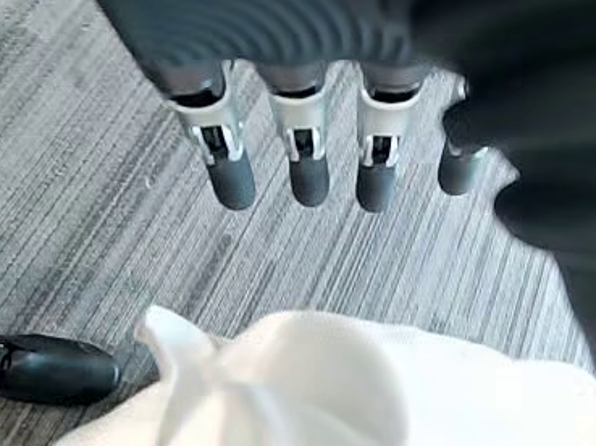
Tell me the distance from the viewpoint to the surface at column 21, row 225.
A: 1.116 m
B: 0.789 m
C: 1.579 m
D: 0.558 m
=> D
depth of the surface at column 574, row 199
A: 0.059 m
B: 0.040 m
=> A
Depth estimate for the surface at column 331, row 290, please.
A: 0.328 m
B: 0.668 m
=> B
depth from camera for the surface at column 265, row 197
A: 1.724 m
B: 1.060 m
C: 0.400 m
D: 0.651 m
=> D
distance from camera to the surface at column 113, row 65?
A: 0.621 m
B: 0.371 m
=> A
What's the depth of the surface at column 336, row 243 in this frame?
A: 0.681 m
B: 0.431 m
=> A
